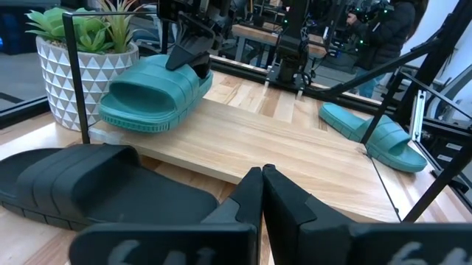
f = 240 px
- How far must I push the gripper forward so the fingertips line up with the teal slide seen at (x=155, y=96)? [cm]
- Roughly 21.1 centimetres ahead of the tips.
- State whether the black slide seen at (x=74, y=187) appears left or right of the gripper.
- Confirmed: left.
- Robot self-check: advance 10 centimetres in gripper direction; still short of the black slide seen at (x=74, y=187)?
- No.
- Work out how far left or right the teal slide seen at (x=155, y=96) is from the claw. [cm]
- Approximately 11.8 centimetres left.
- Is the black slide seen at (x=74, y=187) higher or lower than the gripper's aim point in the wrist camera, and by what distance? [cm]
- Estimate: 6.0 centimetres down.
